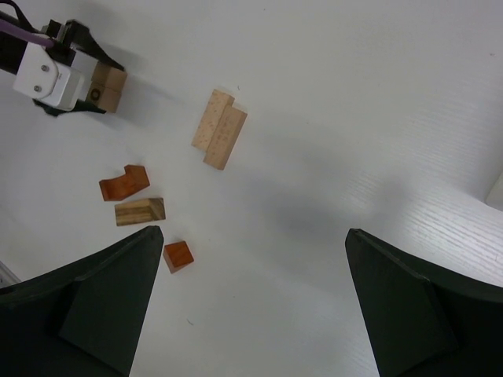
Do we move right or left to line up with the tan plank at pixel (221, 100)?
Left, judging by the image.

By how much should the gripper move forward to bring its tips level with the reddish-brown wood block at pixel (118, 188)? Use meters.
About 0.204 meters, forward only.

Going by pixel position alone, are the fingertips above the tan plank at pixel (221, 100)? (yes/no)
No.

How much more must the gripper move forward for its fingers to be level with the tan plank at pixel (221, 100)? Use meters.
That'd be 0.245 meters.

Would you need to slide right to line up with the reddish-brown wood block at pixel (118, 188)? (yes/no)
No

